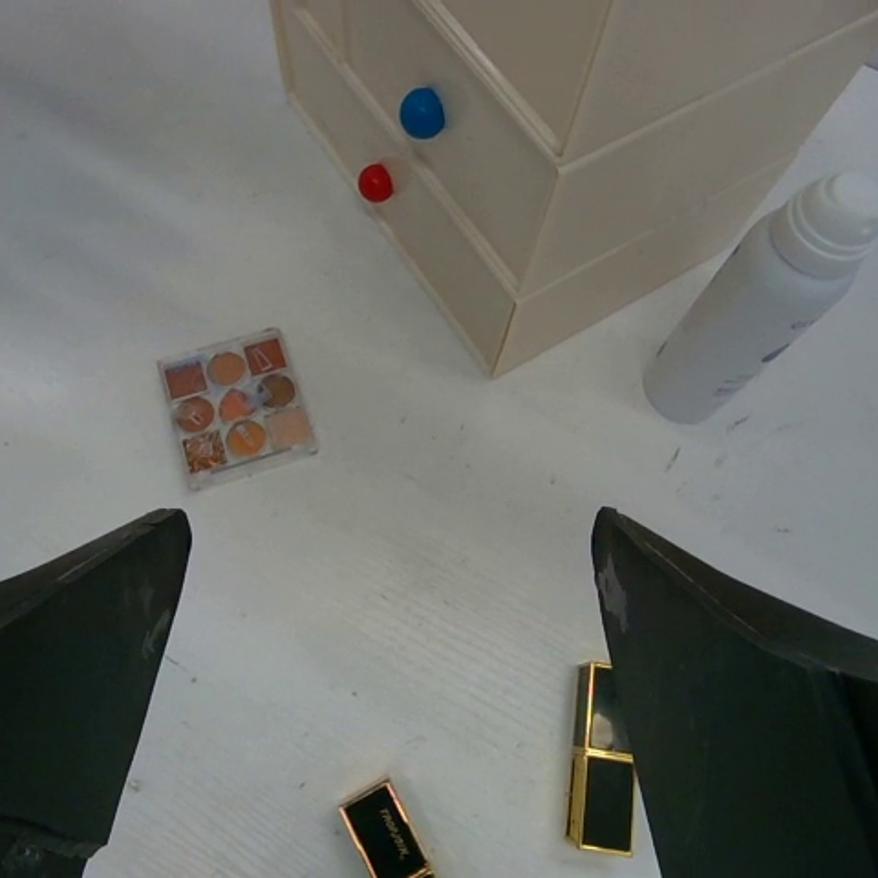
Which side of the image centre has room free of the white bottle at [794, 264], right or left?
=> left
A horizontal line sweeps down the photo from the top edge. Which of the white bottle at [794, 264] or the small bright palette at [242, 421] does it touch first?
=> the white bottle
A person facing the same way as the camera: which side of the small bright palette at [242, 421] is the white bottle at [794, 264] on for them, right or left?
=> right
If the image is covered over from the bottom upward, is the small bright palette at [242, 421] hidden before the white bottle at [794, 264]?
=> yes
If the robot was trying to centre the small bright palette at [242, 421], did its aim overshoot to the left?
=> no
